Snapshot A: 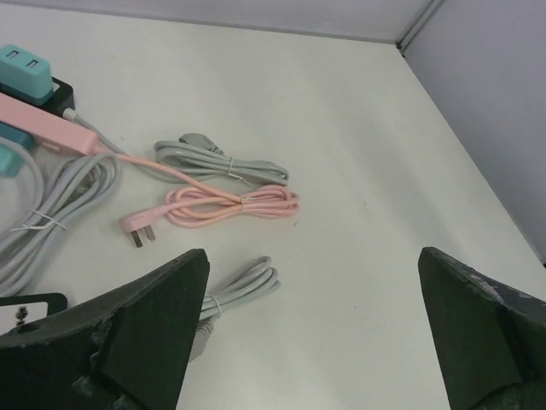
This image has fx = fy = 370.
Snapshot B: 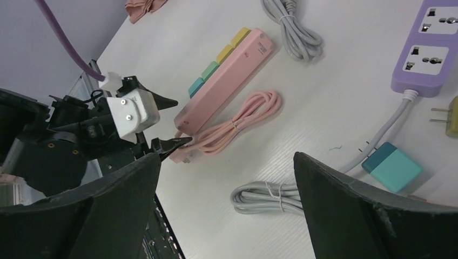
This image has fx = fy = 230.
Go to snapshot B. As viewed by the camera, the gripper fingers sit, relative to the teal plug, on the left.
